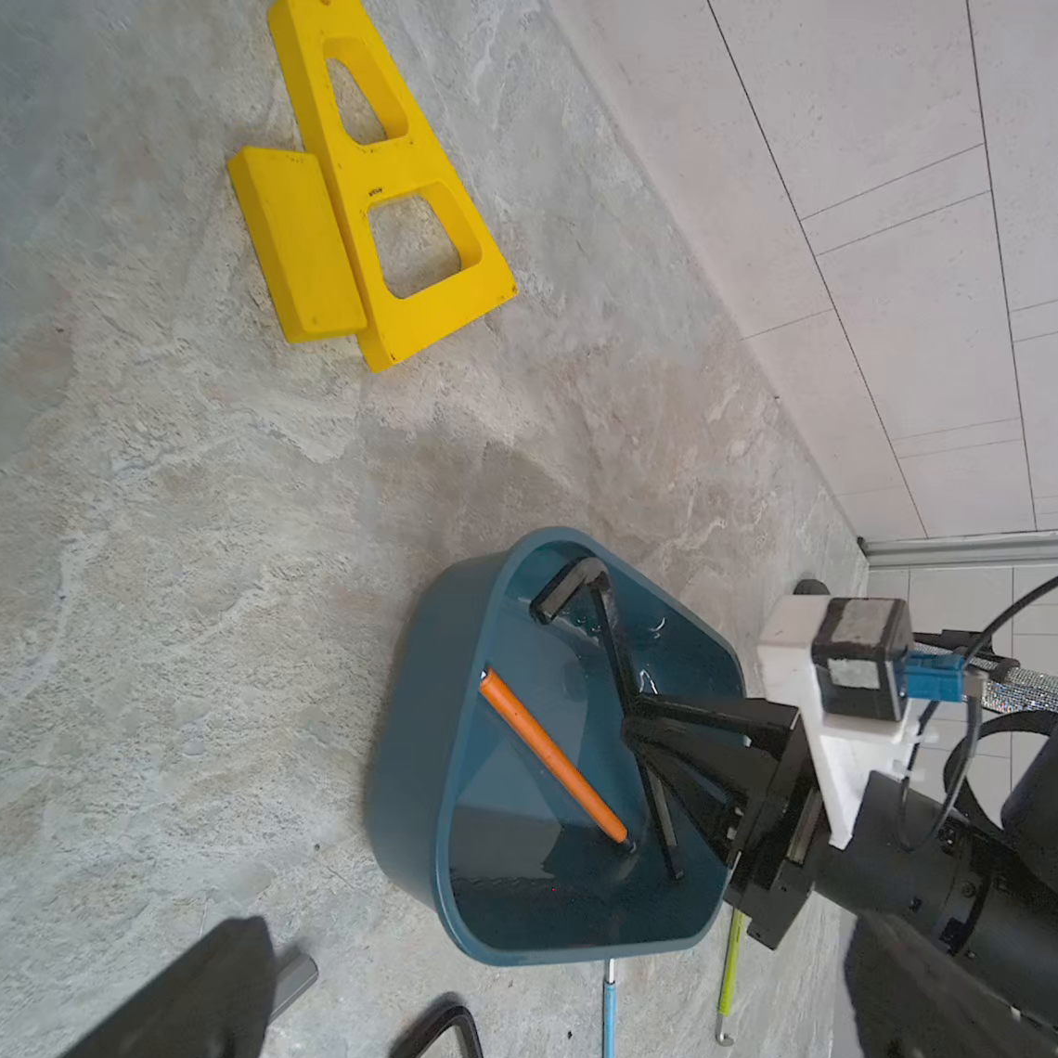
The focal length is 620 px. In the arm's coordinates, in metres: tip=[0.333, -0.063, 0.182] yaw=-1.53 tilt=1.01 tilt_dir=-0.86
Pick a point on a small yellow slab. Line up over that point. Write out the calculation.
Small yellow slab: pixel (283, 195)
Where the gripper would land: (155, 783)
Error right in the image ≈ 0.025 m
Error up in the image ≈ 0.193 m
Image right, in the arm's axes = (cos(yaw), sin(yaw)) = (cos(-1.53), sin(-1.53)) = (0.041, -0.999)
Image up, in the arm's axes = (-sin(yaw), cos(yaw)) = (0.999, 0.041)
Move = error right * image right + error up * image up = 0.025 * (0.041, -0.999) + 0.193 * (0.999, 0.041) = (0.194, -0.017) m
New position = tip + move = (0.333, -0.063) + (0.194, -0.017) = (0.527, -0.080) m
Length of the move = sqrt(0.194^2 + (-0.017)^2) = 0.195 m
Lined up before moving (within 0.02 m)? 0.195 >= 0.02, so no
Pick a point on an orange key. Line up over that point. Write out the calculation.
Orange key: pixel (511, 709)
Where the gripper would land: (155, 783)
Error right in the image ≈ 0.149 m
Error up in the image ≈ 0.011 m
Image right, in the arm's axes = (cos(yaw), sin(yaw)) = (cos(-1.53), sin(-1.53)) = (0.041, -0.999)
Image up, in the arm's axes = (-sin(yaw), cos(yaw)) = (0.999, 0.041)
Move = error right * image right + error up * image up = 0.149 * (0.041, -0.999) + 0.011 * (0.999, 0.041) = (0.017, -0.148) m
New position = tip + move = (0.333, -0.063) + (0.017, -0.148) = (0.350, -0.211) m
Length of the move = sqrt(0.017^2 + (-0.148)^2) = 0.149 m
Lined up before moving (within 0.02 m)? 0.149 >= 0.02, so no
